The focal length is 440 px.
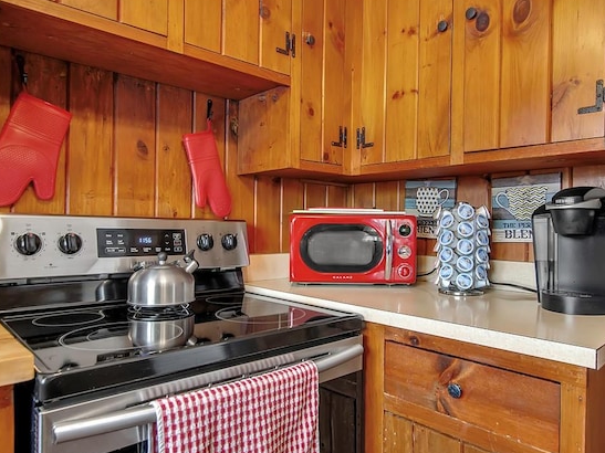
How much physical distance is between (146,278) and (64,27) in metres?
0.63

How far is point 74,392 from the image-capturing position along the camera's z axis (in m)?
0.69

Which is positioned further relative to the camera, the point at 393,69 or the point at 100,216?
the point at 393,69

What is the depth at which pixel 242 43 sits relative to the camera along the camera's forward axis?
1330 millimetres

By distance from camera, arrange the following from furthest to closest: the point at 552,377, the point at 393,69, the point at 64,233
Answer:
the point at 393,69, the point at 64,233, the point at 552,377

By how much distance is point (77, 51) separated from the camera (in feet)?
3.94

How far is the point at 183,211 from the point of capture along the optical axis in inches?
59.1

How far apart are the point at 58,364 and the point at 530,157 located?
3.95 feet

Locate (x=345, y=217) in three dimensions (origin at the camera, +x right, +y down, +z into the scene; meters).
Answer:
(0.15, -0.03, 1.50)

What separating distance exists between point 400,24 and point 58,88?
111 cm

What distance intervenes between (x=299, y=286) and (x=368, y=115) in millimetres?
670

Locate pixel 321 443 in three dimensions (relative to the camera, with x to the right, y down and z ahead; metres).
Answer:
(0.05, 0.54, 1.08)

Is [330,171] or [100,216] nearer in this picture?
[100,216]

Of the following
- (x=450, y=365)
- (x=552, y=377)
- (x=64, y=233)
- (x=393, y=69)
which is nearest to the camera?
(x=552, y=377)

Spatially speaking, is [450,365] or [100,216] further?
[100,216]

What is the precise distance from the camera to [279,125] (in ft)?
4.90

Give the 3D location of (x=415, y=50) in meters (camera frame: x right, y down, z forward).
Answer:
(0.38, -0.59, 1.46)

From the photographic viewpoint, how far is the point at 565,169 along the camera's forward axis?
137 centimetres

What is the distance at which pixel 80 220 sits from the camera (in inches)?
48.5

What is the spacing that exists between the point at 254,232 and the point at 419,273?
67 cm

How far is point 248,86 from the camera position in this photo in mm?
1471

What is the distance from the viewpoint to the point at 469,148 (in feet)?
4.30

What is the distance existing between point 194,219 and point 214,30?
0.59 m
